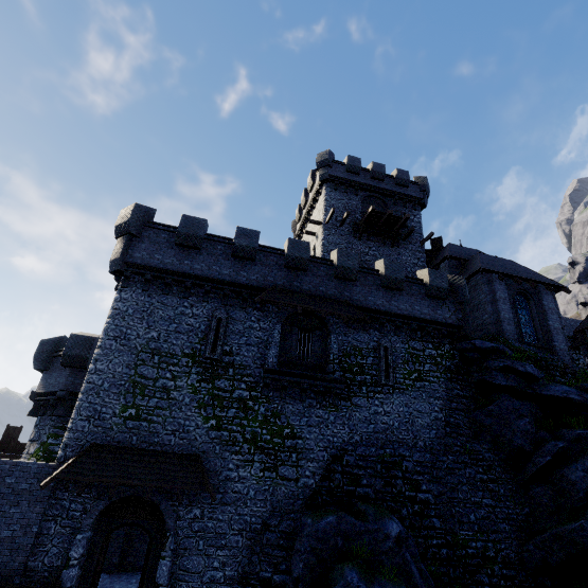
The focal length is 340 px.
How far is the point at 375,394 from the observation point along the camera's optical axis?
58.1 ft

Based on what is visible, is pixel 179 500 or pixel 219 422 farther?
pixel 219 422

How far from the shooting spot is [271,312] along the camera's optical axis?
18.4 metres

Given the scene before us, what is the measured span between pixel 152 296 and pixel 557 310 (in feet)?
86.5

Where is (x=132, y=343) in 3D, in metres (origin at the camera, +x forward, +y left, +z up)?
(15.96, 7.62, -2.36)

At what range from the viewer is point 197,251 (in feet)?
60.8

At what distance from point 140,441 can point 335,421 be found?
29.3 feet

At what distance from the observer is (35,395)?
1970 cm

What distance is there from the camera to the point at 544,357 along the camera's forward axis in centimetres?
2091

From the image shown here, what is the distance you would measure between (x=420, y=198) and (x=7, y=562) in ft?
119

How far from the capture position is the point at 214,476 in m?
14.3

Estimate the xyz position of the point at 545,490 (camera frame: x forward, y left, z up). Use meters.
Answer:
(16.11, -12.20, -9.53)

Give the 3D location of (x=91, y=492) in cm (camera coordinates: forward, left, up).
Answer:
(1308, 799, -781)

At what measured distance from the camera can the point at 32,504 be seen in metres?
12.4

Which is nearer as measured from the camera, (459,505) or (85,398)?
(85,398)

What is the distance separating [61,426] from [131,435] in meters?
6.70

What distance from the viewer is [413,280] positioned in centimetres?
2134

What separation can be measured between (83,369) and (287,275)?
1266 centimetres

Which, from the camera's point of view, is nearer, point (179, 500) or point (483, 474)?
point (179, 500)

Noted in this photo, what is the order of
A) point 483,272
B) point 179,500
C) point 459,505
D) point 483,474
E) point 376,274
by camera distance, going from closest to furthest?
point 179,500 → point 459,505 → point 483,474 → point 376,274 → point 483,272

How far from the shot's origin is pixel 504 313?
22017mm

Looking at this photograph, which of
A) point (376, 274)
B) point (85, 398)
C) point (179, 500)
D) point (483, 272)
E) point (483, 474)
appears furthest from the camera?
point (483, 272)

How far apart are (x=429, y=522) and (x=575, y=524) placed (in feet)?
20.0
